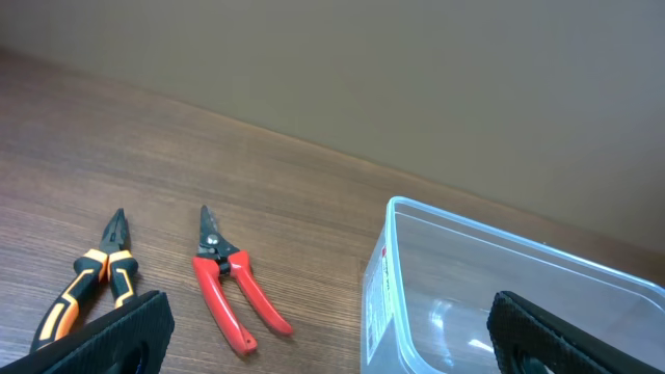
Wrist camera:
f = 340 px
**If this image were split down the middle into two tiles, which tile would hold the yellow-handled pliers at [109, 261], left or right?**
left

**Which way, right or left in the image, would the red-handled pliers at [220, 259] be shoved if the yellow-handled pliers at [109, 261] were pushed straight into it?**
right

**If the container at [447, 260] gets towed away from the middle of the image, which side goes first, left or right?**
right

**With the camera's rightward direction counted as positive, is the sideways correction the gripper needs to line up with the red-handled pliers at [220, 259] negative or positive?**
negative

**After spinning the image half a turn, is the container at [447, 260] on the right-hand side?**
no

